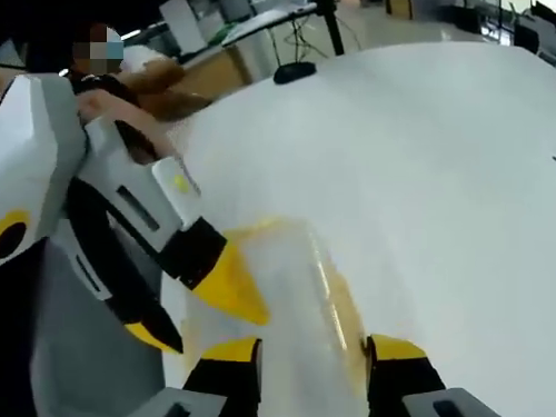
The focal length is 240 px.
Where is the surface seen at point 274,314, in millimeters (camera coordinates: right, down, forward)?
(-6, 99, 206)

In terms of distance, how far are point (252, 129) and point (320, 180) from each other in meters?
0.193

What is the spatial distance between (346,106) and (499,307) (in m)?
0.349

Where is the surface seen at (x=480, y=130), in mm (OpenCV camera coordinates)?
(275, -119, 225)

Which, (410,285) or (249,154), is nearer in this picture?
(410,285)

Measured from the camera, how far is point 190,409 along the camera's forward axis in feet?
0.143

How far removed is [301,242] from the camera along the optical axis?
0.778 feet

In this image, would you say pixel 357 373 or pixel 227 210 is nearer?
pixel 357 373

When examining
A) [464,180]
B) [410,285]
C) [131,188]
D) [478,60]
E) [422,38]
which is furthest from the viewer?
[422,38]

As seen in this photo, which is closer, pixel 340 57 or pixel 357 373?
pixel 357 373

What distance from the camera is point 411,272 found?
0.175 meters

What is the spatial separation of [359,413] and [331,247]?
157 millimetres

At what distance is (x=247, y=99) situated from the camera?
499mm

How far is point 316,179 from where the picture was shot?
27.8cm

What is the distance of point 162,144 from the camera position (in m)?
0.113

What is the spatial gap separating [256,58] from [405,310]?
214.0 cm

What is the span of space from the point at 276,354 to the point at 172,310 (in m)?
0.148

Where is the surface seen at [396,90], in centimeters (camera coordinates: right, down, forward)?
(19.5, -21.0, 33.4)

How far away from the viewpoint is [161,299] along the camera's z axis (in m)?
0.270

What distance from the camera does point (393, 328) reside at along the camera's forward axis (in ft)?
0.515

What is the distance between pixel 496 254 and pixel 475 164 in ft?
0.386

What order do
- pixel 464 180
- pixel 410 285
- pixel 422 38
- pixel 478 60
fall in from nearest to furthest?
1. pixel 410 285
2. pixel 464 180
3. pixel 478 60
4. pixel 422 38

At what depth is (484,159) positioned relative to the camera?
20.1cm
